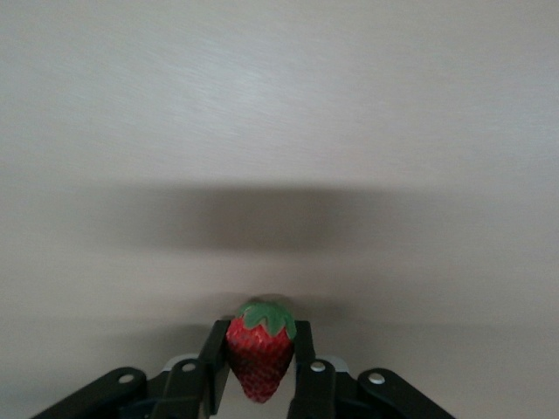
What's the z-distance of the strawberry @ [258, 359] from the camera? A rough figure will do.
Answer:
135 mm.
Tell me the width of the strawberry @ [258, 359] in the real world. A rough figure will do.
Answer:
29 mm.
